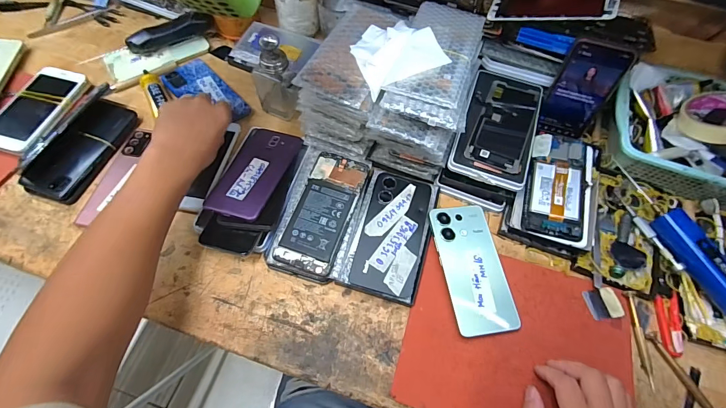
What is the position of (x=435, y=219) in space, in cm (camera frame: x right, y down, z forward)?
(9.3, 2.0, 46.4)

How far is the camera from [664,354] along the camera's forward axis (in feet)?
1.321

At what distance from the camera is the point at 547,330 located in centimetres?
41.6

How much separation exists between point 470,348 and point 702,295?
0.290 m

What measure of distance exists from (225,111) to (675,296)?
1.955 feet

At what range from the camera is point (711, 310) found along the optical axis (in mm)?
425

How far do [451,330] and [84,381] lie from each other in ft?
1.122

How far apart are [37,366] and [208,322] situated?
0.533 feet

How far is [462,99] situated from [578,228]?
0.214 m

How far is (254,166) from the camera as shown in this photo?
48.6 cm

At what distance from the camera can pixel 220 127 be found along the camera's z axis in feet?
1.508

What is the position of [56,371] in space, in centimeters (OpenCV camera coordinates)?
(-22.8, 12.4, 27.0)

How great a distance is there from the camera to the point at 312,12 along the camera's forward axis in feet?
1.979

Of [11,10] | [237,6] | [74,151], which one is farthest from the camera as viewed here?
[11,10]

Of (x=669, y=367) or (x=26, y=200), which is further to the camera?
(x=26, y=200)

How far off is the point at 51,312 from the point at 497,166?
475 millimetres

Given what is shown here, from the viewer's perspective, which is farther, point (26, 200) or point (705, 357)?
point (26, 200)

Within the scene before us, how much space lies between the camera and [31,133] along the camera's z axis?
1.664 ft

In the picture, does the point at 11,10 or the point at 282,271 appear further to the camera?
the point at 11,10

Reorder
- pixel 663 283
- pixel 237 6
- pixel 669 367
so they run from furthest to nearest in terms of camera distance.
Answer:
1. pixel 663 283
2. pixel 669 367
3. pixel 237 6

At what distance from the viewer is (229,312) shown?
1.382 ft

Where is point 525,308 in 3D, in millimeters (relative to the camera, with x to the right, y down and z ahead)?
(191, 123, 427)

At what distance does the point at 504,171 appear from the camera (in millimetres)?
464
